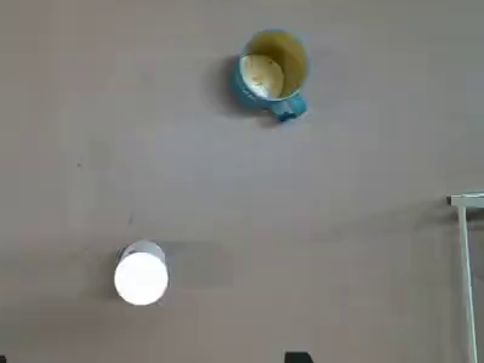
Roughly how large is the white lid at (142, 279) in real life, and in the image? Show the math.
Physical size: about 5.6 cm
Edge pixels: (122, 259), (159, 296)
Apparent size = sqrt((159 - 122)^2 + (296 - 259)^2) = 52 px
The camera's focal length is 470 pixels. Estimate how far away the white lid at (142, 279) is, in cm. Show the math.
Depth = focal length * physical size / apparent size = 470 * 5.6 / 52 = 50.6 cm
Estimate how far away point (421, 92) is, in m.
0.63
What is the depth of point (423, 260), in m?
0.63
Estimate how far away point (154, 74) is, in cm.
61.4
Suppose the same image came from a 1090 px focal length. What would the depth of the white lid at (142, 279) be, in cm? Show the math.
Depth = focal length * physical size / apparent size = 1090 * 5.6 / 52 = 117.4 cm
